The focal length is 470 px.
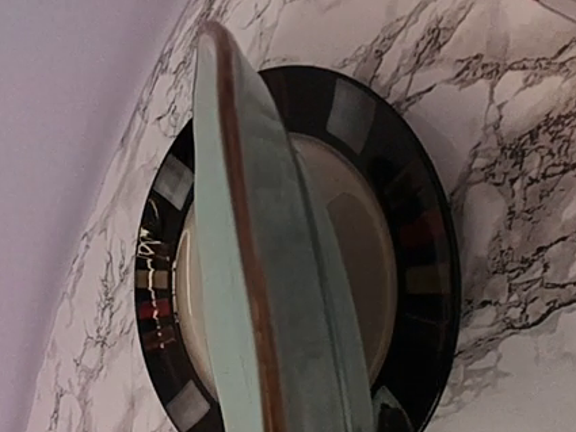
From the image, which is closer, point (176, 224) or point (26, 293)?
point (176, 224)

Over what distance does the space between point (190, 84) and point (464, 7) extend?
8.31 inches

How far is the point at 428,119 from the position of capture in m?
0.200

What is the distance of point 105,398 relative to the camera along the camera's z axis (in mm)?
393

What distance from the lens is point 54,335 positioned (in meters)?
0.495

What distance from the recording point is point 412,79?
207 millimetres

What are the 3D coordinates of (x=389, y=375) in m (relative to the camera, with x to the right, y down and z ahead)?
(0.040, 0.065, 0.178)

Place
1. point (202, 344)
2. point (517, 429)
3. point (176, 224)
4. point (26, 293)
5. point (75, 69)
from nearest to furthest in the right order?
point (517, 429) → point (202, 344) → point (176, 224) → point (75, 69) → point (26, 293)

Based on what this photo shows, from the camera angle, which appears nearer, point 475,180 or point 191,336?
point 475,180

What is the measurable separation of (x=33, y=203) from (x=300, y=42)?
0.319m

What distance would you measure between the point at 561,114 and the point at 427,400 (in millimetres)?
123

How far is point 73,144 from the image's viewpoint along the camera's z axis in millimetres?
407

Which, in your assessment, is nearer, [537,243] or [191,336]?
[537,243]

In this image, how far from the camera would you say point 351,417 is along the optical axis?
74mm

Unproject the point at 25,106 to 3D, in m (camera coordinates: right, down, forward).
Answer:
(-0.231, -0.093, 0.358)

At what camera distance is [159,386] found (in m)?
0.278

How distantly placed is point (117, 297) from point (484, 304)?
0.309 m

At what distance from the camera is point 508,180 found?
6.79 inches

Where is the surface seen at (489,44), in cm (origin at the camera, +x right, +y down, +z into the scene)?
(8.7, -7.5, 18.1)

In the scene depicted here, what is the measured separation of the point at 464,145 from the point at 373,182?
0.042m

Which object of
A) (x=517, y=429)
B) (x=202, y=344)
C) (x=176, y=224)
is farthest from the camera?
(x=176, y=224)

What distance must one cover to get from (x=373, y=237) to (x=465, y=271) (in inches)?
1.62

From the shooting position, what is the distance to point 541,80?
0.165 m
